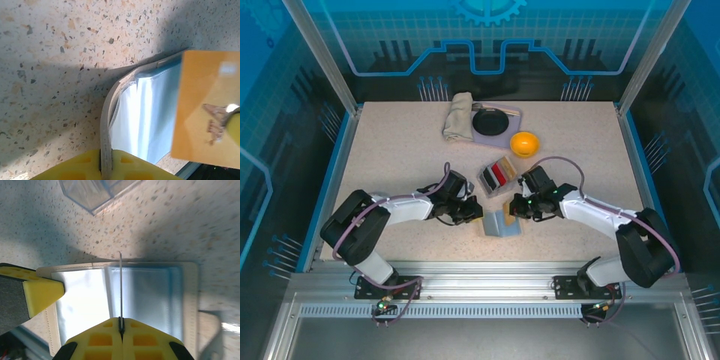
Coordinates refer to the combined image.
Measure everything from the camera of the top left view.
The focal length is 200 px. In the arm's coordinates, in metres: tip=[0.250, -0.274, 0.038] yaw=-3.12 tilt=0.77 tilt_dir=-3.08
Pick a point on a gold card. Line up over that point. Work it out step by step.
Gold card: at (210, 109)
Where the gripper would land: (71, 133)
Error right in the picture ≈ 0.081 m
Error up in the picture ≈ 0.001 m
Picture right, in the arm's axes = (cos(yaw), sin(yaw)) = (cos(-3.12), sin(-3.12)) = (-1.000, -0.022)
Picture up, in the arm's axes = (-sin(yaw), cos(yaw)) = (0.022, -1.000)
Move = error right × picture right + error up × picture up = 0.081 × (-1.000, -0.022) + 0.001 × (0.022, -1.000) = (-0.081, -0.003) m
New position = tip + move = (0.250, -0.274) + (-0.081, -0.003) = (0.169, -0.277) m
Length of the move = √((-0.081)² + (-0.003)²) = 0.081 m
Lined up before moving (within 0.02 m)? 0.081 ≥ 0.02, so no
